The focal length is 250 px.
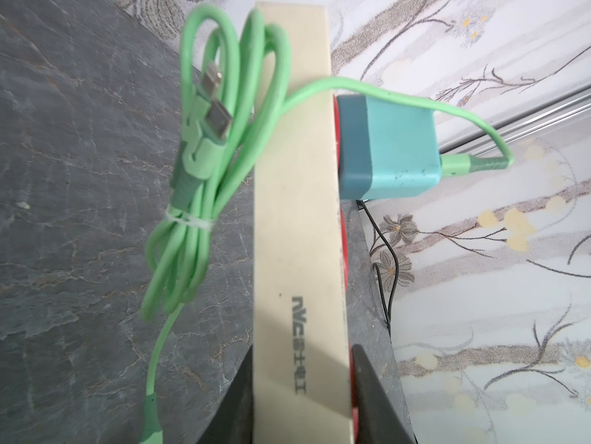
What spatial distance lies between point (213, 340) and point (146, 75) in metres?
0.227

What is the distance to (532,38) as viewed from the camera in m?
0.369

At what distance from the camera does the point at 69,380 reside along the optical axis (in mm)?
134

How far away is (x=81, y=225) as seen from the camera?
0.519 feet

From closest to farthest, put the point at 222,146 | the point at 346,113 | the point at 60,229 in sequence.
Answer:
the point at 222,146 → the point at 346,113 → the point at 60,229

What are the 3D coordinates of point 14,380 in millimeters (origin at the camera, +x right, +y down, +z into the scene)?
(-126, 67, 120)

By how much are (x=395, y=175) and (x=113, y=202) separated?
183mm

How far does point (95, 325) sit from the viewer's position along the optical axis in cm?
14.9

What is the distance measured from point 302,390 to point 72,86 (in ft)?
0.756

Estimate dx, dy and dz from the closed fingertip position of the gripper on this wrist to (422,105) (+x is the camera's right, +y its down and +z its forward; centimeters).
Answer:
(4.6, -9.3, 0.1)

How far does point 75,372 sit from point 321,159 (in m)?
0.164

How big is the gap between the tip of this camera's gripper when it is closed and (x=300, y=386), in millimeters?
26

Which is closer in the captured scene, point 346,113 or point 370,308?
point 346,113

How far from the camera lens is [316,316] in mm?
73

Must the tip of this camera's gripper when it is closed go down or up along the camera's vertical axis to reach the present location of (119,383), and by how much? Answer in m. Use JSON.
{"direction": "down", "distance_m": 0.037}

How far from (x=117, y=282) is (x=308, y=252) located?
0.149m

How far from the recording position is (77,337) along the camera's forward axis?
141mm

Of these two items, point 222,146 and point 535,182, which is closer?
point 222,146

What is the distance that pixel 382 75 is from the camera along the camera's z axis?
1.276 feet

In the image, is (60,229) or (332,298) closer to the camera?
(332,298)

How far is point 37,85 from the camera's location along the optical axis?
0.163 metres

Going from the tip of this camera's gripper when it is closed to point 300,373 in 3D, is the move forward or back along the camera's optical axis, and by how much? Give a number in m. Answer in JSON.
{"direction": "back", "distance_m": 0.025}

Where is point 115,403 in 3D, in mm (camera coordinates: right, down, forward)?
(-100, 95, 145)

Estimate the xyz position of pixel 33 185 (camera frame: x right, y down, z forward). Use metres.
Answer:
(-0.145, -0.019, 0.146)

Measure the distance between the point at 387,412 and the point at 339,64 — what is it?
39.9cm

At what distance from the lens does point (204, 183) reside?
0.233 feet

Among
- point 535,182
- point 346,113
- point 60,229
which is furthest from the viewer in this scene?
point 535,182
